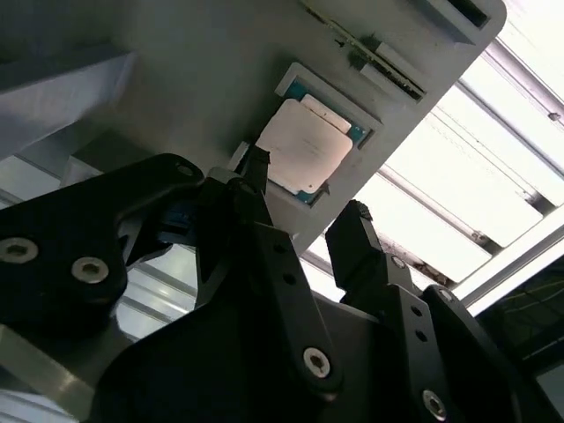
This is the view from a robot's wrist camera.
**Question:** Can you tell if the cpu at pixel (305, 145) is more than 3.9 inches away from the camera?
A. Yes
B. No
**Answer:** A.

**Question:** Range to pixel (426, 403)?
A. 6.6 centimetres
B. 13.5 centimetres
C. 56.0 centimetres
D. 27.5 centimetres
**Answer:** A.

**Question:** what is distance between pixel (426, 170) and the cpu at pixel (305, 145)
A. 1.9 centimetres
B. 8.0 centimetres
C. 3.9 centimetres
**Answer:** B.

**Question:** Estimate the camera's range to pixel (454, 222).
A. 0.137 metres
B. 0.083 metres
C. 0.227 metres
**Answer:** C.

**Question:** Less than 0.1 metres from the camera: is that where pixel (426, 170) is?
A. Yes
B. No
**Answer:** B.

